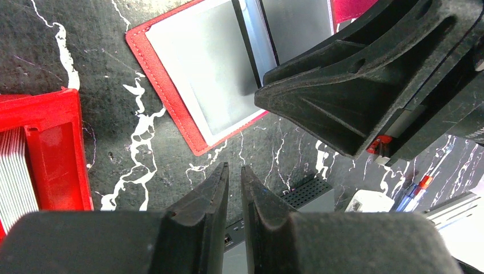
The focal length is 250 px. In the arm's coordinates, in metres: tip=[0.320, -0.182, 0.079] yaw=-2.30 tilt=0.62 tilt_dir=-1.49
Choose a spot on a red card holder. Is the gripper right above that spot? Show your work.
Red card holder: at (136, 39)
Where the gripper would land: (203, 135)
Gap right in the picture: about -0.038 m
Gap up in the picture: about 0.071 m
Picture right, in the arm's axes = (cos(yaw), sin(yaw)) = (cos(-2.30), sin(-2.30)) = (-0.666, -0.746)
Picture up, in the arm's axes = (-sin(yaw), cos(yaw)) = (0.746, -0.666)
Move = gap right * picture right + gap up * picture up = -0.038 * (-0.666, -0.746) + 0.071 * (0.746, -0.666) = (0.078, -0.019) m
Goal = tip + move = (0.320, -0.182) + (0.078, -0.019) = (0.398, -0.201) m
Distance to move = sqrt(0.078^2 + (-0.019)^2) = 0.080 m
Lined up (within 0.02 m)? 0.080 >= 0.02, so no
